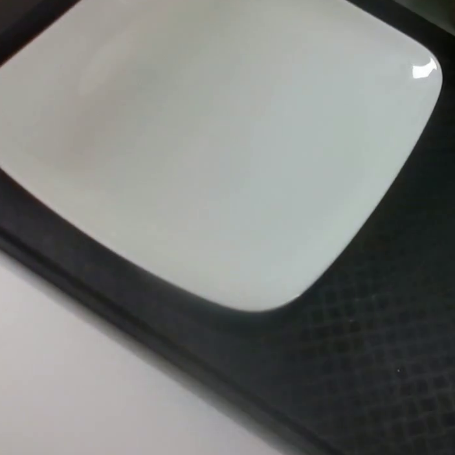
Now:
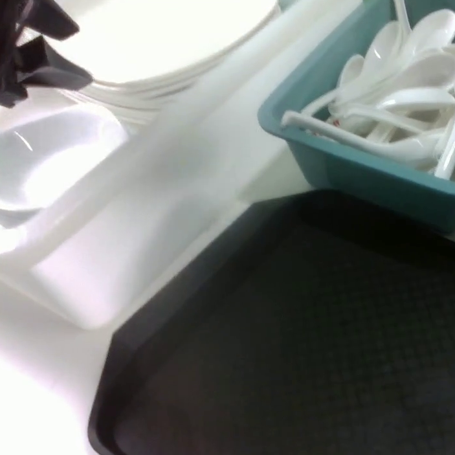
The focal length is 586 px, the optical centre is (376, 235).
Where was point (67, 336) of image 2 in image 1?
out of view
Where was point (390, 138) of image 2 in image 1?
out of view
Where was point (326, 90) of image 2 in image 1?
out of view
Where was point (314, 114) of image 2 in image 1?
out of view
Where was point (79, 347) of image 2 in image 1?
out of view
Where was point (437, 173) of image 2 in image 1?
out of view
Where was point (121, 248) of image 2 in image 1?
out of view
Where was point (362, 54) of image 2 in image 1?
out of view
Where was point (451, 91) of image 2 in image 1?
out of view
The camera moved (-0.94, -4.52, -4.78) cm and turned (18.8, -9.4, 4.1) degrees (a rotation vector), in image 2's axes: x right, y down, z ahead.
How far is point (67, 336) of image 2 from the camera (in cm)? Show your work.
Match in image 1: out of view, so can't triangulate
Estimated depth: about 48.8 cm
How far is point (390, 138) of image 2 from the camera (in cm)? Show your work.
Match in image 1: out of view, so can't triangulate
Estimated depth: about 56.7 cm
